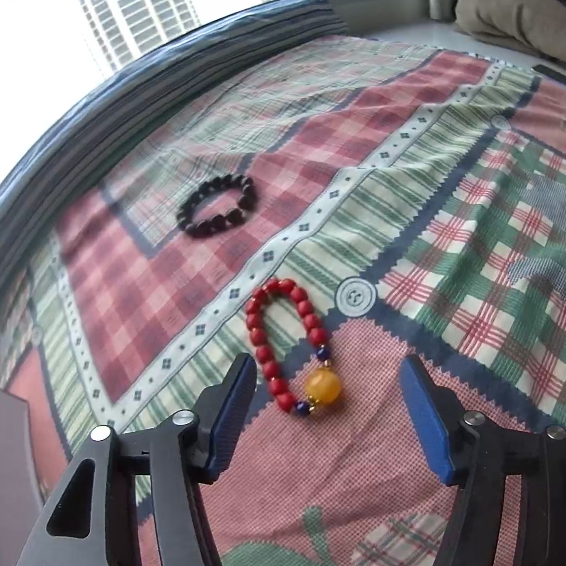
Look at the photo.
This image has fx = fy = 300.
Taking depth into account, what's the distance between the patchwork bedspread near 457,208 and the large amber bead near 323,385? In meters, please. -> 0.149 meters
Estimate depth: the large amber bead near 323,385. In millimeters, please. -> The camera is 136 millimeters from the large amber bead near 323,385.
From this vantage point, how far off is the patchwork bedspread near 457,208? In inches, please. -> The camera is 7.5 inches from the patchwork bedspread near 457,208.
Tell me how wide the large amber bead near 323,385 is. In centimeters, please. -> My estimate is 1.7 centimeters.
